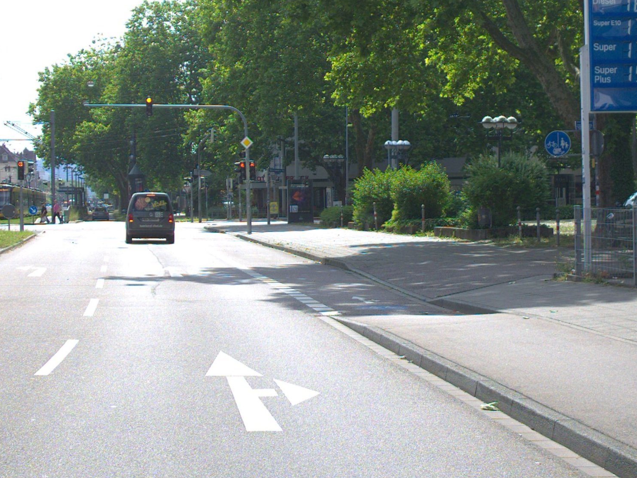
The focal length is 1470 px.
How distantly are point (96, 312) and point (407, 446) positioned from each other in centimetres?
1022

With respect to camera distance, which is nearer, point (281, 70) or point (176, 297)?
point (176, 297)

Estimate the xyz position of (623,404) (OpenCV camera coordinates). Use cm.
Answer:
(209, 112, 1008)

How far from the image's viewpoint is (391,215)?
56899 millimetres

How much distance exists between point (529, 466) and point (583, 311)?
851cm

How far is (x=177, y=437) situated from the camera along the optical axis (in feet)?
30.8

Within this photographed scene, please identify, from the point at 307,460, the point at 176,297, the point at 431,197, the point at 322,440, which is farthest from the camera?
the point at 431,197

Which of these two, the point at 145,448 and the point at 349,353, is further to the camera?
the point at 349,353

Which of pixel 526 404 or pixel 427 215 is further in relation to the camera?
pixel 427 215

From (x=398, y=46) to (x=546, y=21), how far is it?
459 centimetres

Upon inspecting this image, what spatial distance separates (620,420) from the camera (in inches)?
368

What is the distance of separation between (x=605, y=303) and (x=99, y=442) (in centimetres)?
989

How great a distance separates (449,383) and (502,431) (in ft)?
7.98

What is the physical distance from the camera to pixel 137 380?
1229 centimetres

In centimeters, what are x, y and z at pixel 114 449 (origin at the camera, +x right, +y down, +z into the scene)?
(-124, 126, 885)

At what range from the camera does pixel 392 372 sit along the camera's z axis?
1292cm

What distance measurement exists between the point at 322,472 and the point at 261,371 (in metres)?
4.62

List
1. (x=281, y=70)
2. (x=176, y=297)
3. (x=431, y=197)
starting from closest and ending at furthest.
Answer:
(x=176, y=297), (x=431, y=197), (x=281, y=70)

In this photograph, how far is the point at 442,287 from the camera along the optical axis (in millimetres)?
24133

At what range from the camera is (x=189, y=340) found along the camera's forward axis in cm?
1546

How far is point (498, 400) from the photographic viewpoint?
429 inches

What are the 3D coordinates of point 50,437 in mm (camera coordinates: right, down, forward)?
(-1683, 1241, 9197)

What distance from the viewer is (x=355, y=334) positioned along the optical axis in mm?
16401
